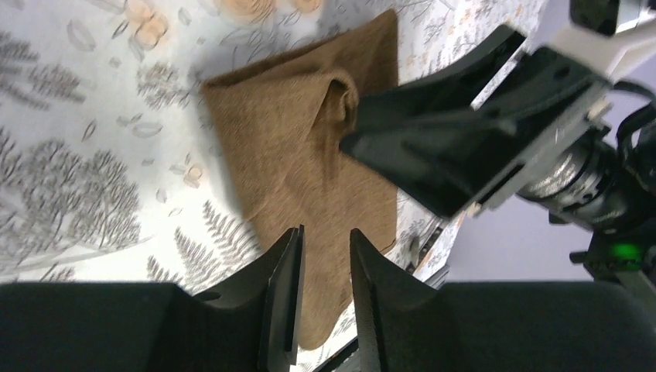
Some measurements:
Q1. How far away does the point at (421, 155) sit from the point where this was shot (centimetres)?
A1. 18.2

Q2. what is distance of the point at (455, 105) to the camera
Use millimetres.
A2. 218

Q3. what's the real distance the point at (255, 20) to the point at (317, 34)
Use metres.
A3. 0.047

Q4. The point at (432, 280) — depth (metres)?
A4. 0.768

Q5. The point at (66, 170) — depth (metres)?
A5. 0.119

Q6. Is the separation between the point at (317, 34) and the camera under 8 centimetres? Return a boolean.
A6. false

